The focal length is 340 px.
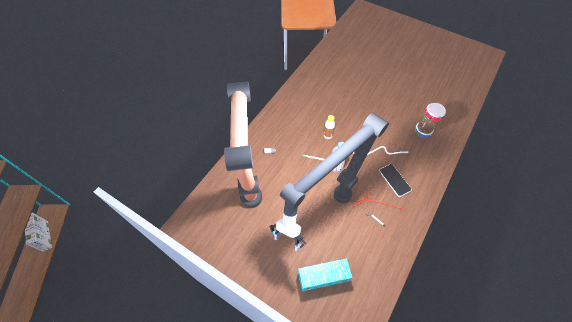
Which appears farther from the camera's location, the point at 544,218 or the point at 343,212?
the point at 544,218

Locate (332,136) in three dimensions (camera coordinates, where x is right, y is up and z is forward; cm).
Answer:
(22.7, 12.1, 164.8)

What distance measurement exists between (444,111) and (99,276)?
87.72 inches

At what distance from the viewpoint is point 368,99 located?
1.778 m

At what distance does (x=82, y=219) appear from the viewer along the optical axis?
2342 millimetres

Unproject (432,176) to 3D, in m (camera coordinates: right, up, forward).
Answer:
(0.674, -0.069, 1.543)

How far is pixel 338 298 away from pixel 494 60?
161.1cm

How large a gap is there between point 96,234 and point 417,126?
7.031 ft

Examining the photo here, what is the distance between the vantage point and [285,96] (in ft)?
5.876

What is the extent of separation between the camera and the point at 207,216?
1.450 metres

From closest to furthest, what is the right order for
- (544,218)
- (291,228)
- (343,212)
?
(291,228) → (343,212) → (544,218)

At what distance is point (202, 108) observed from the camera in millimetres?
2834

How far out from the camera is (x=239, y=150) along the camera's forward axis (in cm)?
101.7

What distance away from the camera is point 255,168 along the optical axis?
5.152ft

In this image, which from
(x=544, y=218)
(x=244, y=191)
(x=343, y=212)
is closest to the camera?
(x=244, y=191)

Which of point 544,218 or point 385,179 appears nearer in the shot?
point 385,179

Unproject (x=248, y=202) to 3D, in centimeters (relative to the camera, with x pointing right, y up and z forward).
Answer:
(-16.1, -18.0, 144.4)

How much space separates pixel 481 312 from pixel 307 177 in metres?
1.658

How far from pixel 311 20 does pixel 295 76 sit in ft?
3.550

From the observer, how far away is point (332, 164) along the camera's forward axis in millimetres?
1127

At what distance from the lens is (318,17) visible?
106.94 inches

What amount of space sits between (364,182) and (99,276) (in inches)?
70.36
